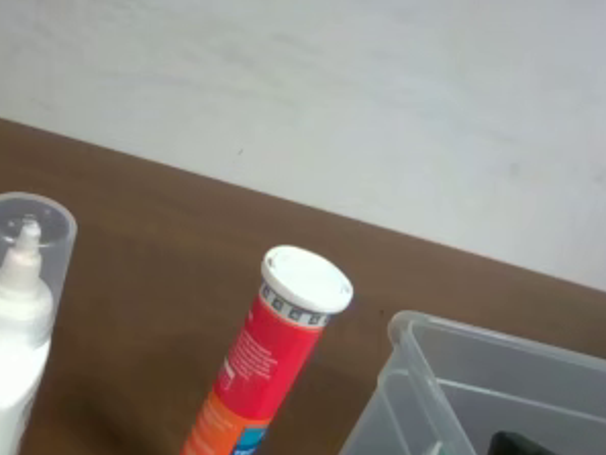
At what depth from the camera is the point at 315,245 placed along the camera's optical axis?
60.3 cm

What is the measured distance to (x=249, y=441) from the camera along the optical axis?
0.273 meters

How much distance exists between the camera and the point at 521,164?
711mm

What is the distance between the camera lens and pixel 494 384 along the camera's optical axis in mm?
355

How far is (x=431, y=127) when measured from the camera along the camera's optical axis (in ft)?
2.195

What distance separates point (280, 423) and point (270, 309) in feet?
0.519

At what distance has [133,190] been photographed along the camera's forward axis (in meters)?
0.546

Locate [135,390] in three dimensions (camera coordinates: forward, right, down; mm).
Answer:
(349, -90, 89)

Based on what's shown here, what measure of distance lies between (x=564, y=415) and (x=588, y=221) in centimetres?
43.3

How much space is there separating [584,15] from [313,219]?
0.296 meters

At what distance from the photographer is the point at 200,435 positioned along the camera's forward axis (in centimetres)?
27.4

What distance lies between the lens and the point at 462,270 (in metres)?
0.697

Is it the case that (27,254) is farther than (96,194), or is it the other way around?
(96,194)

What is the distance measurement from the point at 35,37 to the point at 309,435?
0.396 m

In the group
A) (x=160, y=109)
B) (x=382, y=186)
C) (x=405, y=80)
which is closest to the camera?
(x=160, y=109)

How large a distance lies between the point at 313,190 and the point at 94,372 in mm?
365

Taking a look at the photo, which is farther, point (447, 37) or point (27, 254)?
point (447, 37)

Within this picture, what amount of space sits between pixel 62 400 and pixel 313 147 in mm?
391

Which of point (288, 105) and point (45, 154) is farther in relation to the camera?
point (288, 105)

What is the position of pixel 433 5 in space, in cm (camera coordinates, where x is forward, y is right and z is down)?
(61.0, 10.9, -19.2)

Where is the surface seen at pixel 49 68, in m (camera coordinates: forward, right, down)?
(0.553, -0.221, -0.141)

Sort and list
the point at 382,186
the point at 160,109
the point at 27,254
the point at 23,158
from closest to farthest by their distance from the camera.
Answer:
the point at 27,254 → the point at 23,158 → the point at 160,109 → the point at 382,186

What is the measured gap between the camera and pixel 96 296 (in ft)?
1.326
